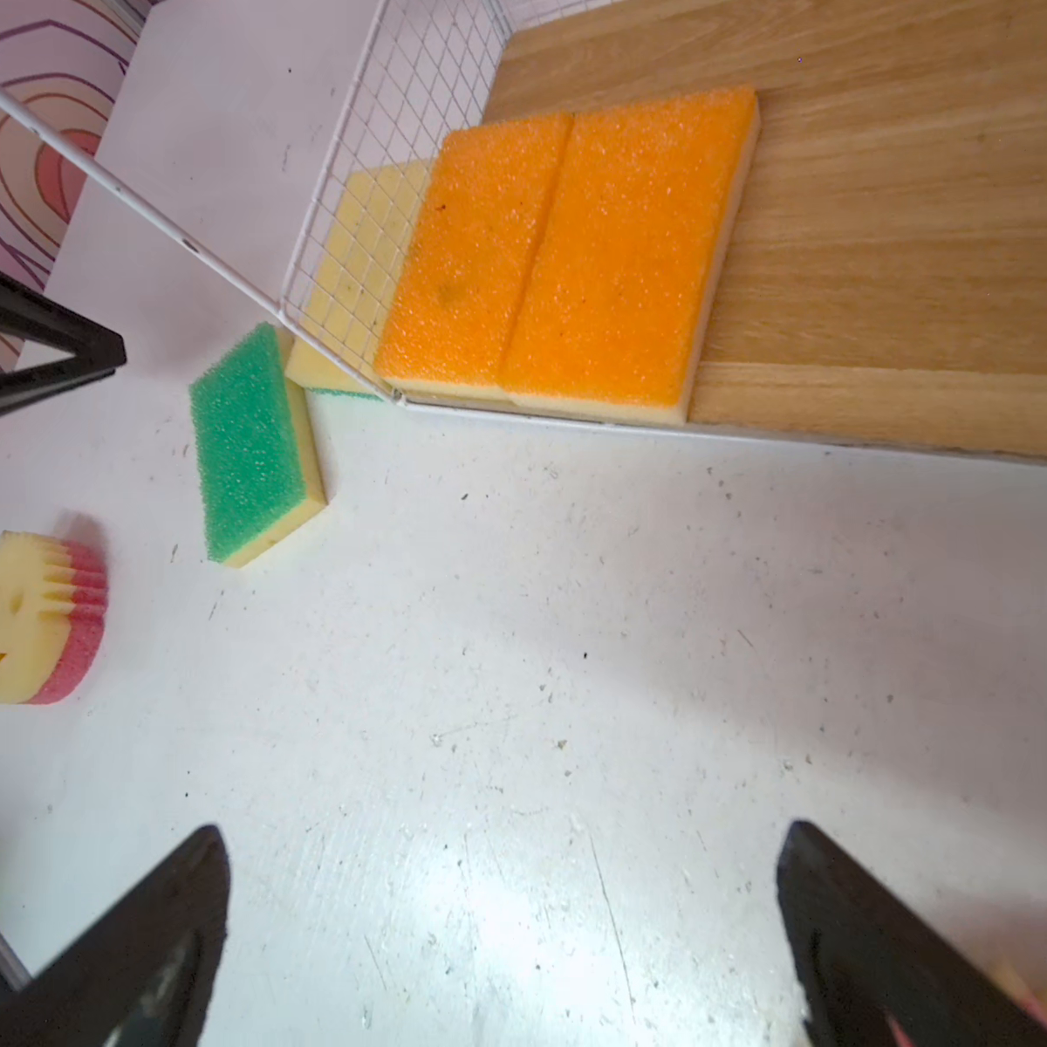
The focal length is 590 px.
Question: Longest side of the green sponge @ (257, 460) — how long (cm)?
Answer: About 12cm.

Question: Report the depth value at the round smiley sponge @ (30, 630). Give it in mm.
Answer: About 350mm.

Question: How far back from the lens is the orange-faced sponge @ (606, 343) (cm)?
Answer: The orange-faced sponge @ (606, 343) sits about 21cm away.

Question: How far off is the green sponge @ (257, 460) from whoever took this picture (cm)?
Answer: Its depth is about 31cm.

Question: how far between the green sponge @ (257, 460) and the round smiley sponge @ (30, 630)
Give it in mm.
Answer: I'd say 181mm.

